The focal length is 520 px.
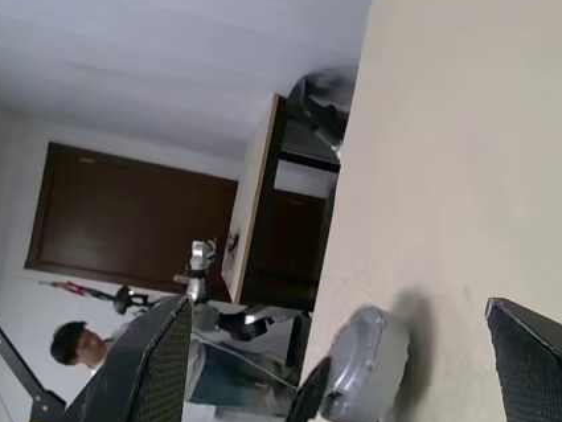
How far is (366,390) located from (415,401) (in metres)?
0.05

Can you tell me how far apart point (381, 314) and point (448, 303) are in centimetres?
4.6

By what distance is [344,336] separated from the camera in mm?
372

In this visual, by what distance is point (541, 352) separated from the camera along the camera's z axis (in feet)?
0.27

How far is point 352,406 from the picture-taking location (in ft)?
1.10

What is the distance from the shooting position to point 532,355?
8.4 centimetres

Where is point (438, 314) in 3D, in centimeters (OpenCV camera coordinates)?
(10.8, 7.1, 35.3)

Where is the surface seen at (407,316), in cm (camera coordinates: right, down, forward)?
(9.8, 8.2, 40.0)

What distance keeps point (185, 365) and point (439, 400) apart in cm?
27.5

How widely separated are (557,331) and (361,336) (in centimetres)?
27.8

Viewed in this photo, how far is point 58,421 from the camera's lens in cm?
6.7

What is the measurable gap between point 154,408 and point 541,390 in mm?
61

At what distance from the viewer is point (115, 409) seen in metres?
0.07

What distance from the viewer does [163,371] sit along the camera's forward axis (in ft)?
0.27

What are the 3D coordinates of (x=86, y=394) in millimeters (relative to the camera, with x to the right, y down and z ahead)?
(-27, 26, 71)

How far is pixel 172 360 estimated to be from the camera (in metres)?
0.09

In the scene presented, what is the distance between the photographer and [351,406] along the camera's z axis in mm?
334
